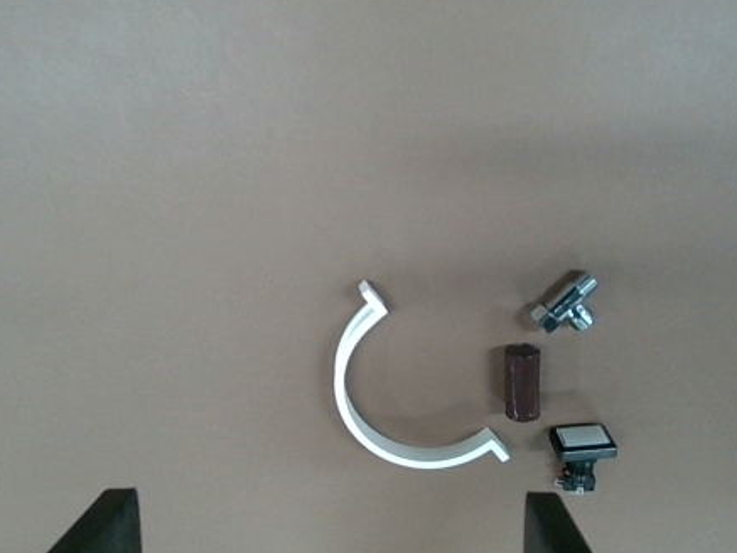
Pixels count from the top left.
**Question:** How far is pixel column 81, row 520 from where the picture was taken? Roughly is fine. Tell me briefly.
**Answer:** Somewhere near 137 millimetres.

**Question:** What is the distance between the camera and pixel column 538, row 155? Roughly is fine. Tell me briefly.
**Answer:** It's about 522 millimetres away.

**Question:** Distance of pixel column 547, row 294 from the lens? Roughly is fine. Tell me briefly.
**Answer:** I'd say 553 millimetres.

**Question:** I want to know how far pixel column 211, row 429 is from the camera. Roughly is fine. Tell me briefly.
**Answer:** Approximately 571 millimetres.

